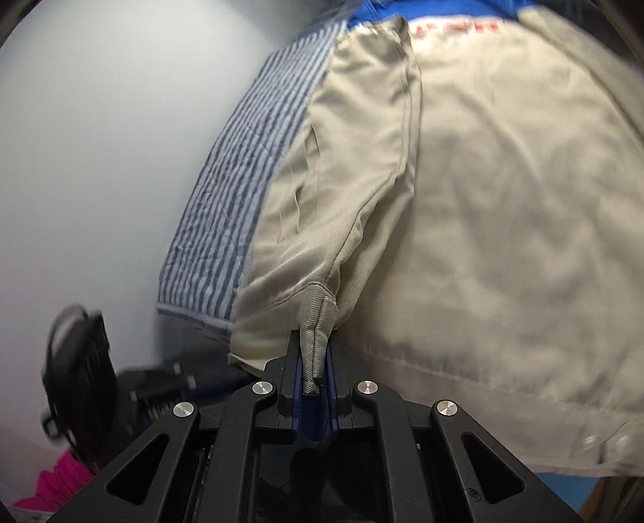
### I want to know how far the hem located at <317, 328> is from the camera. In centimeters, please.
10 cm from the camera.

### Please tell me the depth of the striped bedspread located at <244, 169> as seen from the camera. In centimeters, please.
The camera is 37 cm from the striped bedspread located at <244, 169>.

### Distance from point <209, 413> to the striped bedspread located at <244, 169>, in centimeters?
My estimate is 37 cm.

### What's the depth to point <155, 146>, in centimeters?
It's about 39 cm away.

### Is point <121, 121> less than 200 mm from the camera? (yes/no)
No.

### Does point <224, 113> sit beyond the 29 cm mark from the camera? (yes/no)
Yes.

